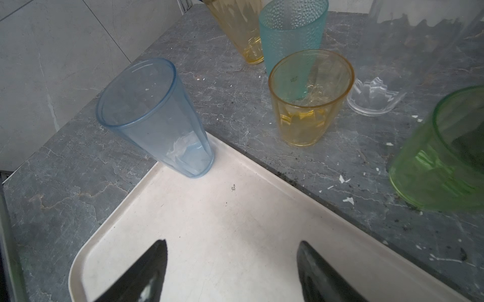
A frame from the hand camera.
> Is the tall translucent blue tumbler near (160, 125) closer to the image's left edge than to its right edge?
Yes.
> If an object at the centre and the tall translucent blue tumbler were listed from right to left, would the tall translucent blue tumbler be listed after or before the centre object?
After.
